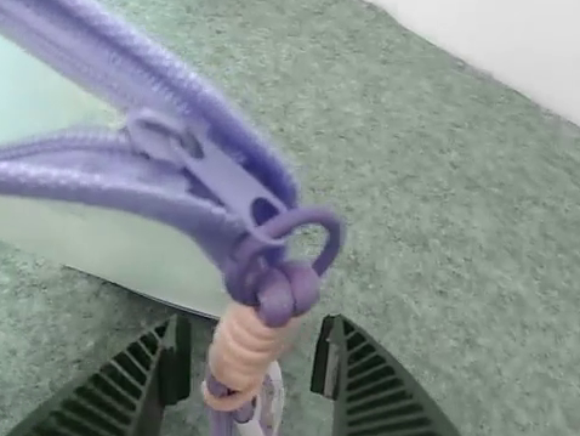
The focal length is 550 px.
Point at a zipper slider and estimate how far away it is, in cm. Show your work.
Pixel: (159, 135)
Edge pixels: (131, 113), (272, 217)
Apparent span = sqrt((272 - 131)^2 + (217 - 113)^2) = 175 px
Real span: about 3.3 cm
Depth = focal length * real span / apparent span = 550 * 3.3 / 175 = 10.4 cm
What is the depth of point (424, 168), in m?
0.325
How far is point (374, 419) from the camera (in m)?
0.093
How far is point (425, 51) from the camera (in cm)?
38.8
